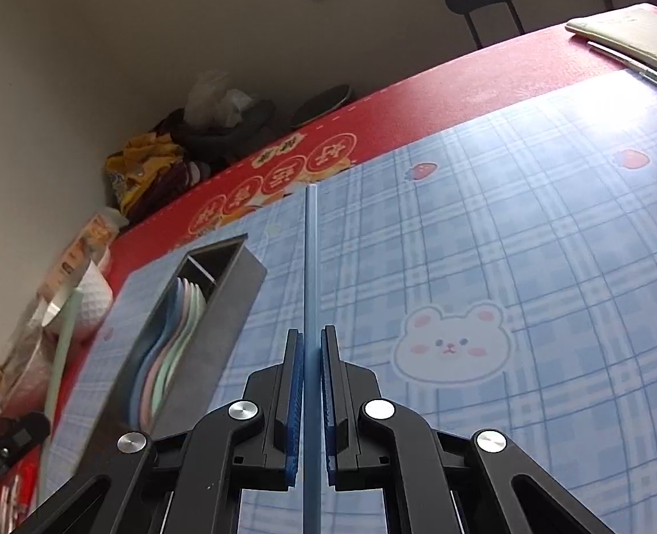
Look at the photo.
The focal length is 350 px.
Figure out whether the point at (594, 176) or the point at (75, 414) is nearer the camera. the point at (594, 176)
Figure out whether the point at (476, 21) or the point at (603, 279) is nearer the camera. the point at (603, 279)
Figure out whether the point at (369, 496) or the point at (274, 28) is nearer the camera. the point at (369, 496)
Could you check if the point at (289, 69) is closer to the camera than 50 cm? nope
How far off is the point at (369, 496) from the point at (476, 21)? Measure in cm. 123.7 cm
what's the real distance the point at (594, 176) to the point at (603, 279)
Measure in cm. 8.6 cm
